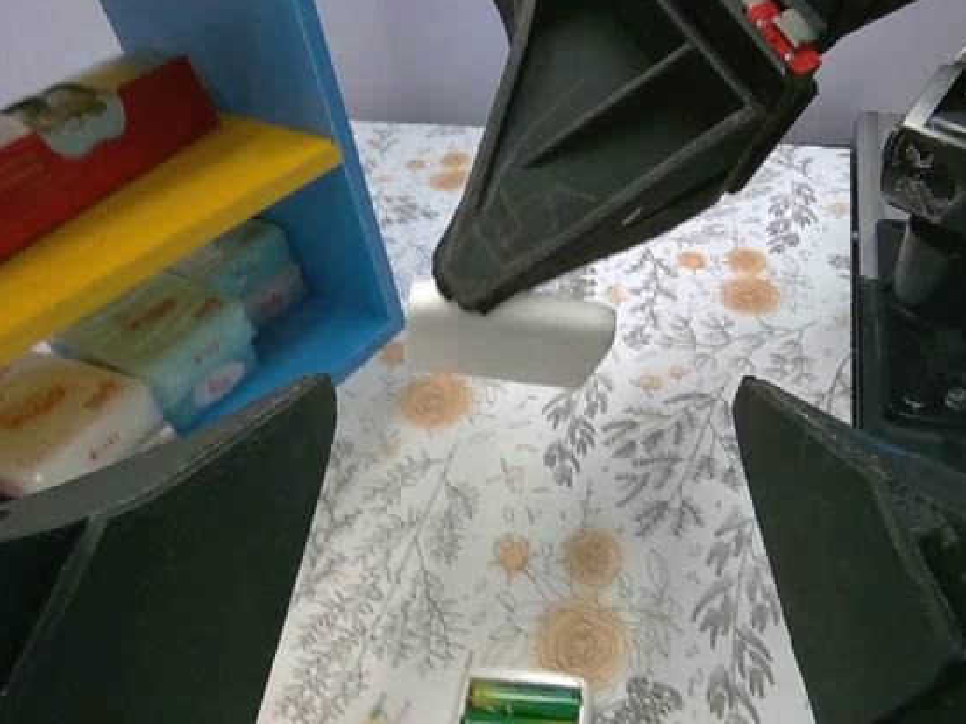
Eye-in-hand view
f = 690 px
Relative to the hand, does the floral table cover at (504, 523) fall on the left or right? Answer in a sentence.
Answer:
Relative to the gripper, the floral table cover at (504, 523) is on the left.
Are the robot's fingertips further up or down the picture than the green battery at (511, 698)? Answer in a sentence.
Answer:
The robot's fingertips are further up in the picture.
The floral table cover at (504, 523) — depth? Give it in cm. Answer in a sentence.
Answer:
From the viewpoint of this photo, the floral table cover at (504, 523) is 34.5 centimeters away.
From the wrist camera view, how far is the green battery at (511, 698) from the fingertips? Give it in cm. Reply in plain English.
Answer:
Straight-line range from the fingertips to the green battery at (511, 698): 17.7 centimeters.
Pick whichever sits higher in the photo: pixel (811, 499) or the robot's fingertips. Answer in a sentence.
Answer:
The robot's fingertips are higher in the photo.
